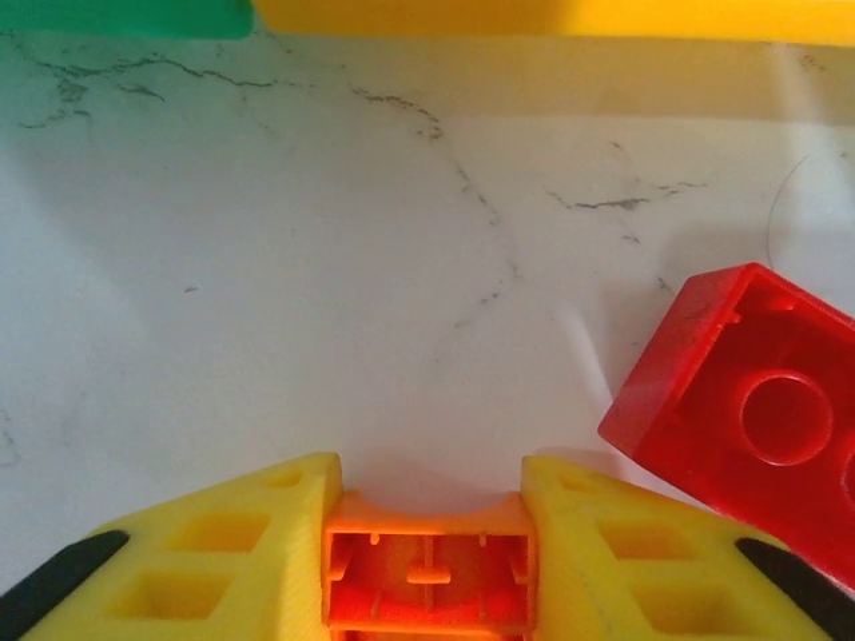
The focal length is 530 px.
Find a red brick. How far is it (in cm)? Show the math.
Pixel: (742, 414)
Opposite edges: (724, 511), (842, 312)
Apparent size = sqrt((842 - 724)^2 + (511 - 312)^2) = 231 px
Real size ≈ 3.1 cm
Depth = focal length * real size / apparent size = 530 * 3.1 / 231 = 7.1 cm
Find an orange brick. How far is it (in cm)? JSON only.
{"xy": [430, 572], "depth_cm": 8.1}
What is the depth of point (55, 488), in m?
0.099
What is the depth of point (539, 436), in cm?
9.4
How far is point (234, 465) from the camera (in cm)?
9.7
